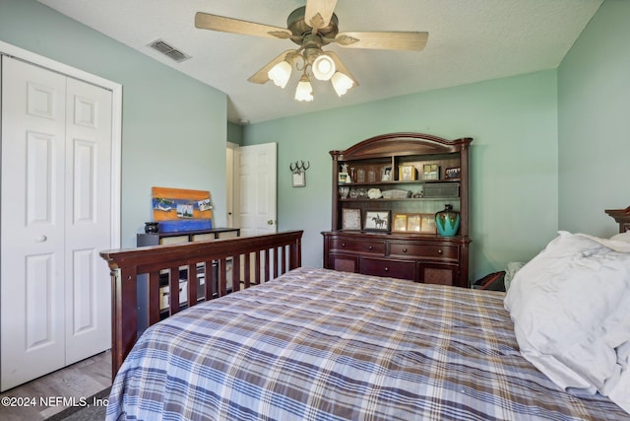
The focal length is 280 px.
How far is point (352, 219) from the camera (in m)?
3.562
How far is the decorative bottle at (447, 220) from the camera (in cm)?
293.2
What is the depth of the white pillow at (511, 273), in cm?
237.9
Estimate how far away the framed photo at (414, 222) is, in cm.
324.8
